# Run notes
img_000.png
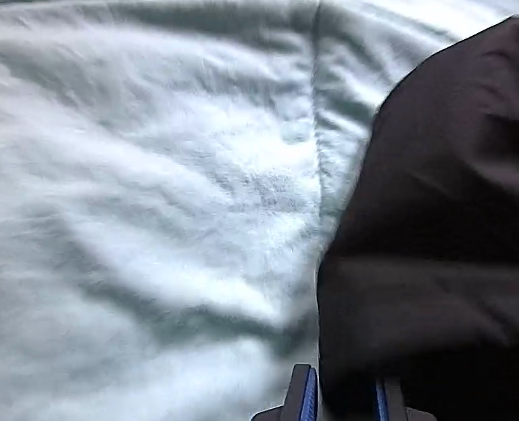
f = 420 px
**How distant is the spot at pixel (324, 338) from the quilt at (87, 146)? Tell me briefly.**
The distance is about 0.119 meters.

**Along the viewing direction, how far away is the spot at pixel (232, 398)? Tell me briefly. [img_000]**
That's 0.133 meters.

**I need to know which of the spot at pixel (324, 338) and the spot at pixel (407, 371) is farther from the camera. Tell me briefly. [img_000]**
The more distant is the spot at pixel (324, 338).

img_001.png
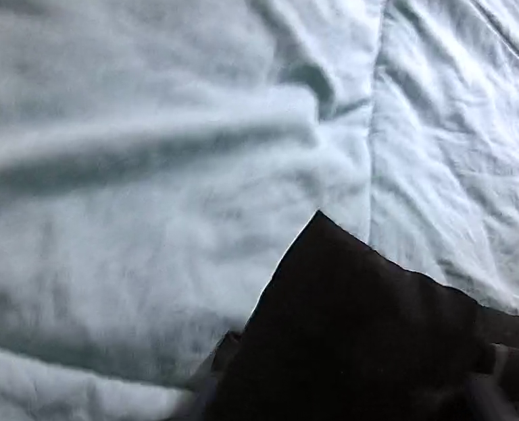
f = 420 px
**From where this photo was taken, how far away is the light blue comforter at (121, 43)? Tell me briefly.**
0.177 meters or so.

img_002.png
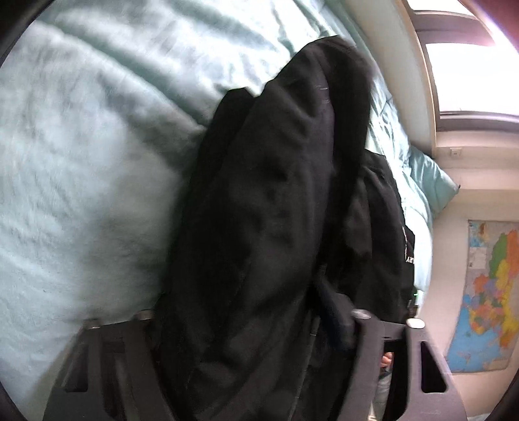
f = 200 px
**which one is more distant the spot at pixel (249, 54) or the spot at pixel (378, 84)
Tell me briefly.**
the spot at pixel (378, 84)

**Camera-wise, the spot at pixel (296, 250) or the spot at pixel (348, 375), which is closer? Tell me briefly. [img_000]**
Looks like the spot at pixel (348, 375).

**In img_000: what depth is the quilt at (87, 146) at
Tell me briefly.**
Its depth is about 0.161 meters.

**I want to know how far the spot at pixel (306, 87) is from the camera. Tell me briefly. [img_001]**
0.225 meters from the camera.

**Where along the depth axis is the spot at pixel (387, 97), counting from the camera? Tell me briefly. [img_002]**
That's 0.529 meters.

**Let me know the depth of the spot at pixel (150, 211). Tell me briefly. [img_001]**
I'd say 0.169 meters.

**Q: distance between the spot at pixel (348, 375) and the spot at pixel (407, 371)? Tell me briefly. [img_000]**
They're about 0.018 meters apart.

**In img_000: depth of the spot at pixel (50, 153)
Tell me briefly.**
The camera is 0.158 meters from the spot at pixel (50, 153).

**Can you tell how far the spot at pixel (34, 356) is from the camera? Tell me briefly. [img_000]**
About 0.125 meters from the camera.

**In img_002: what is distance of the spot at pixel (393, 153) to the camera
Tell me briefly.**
That's 0.645 meters.

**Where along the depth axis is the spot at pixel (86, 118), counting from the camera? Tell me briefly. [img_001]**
It's 0.164 meters away.

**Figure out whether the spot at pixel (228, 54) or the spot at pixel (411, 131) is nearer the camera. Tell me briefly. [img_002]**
The spot at pixel (228, 54) sits closer.

